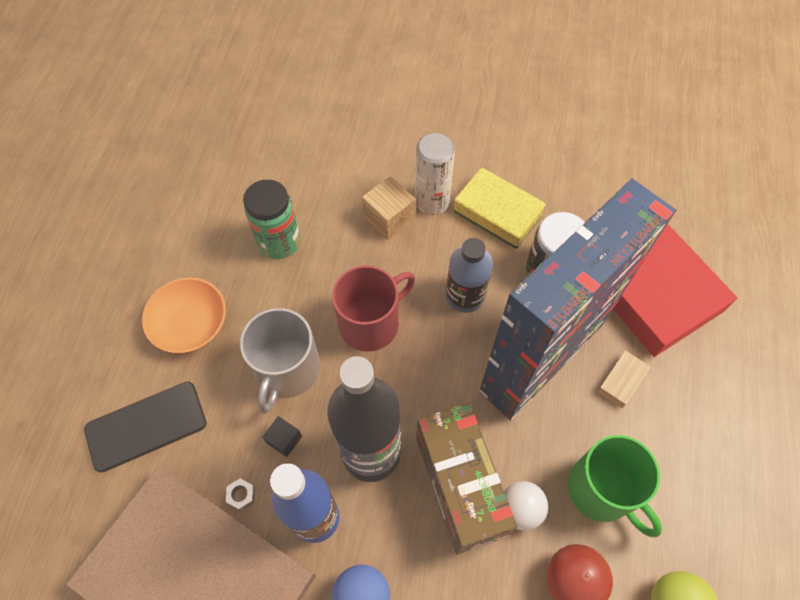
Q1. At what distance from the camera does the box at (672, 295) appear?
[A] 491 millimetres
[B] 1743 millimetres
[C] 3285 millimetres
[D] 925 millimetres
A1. D

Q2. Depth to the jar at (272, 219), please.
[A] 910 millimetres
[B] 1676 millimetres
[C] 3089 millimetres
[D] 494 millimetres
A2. A

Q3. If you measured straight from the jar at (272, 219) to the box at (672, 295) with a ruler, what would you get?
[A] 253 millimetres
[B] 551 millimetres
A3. B

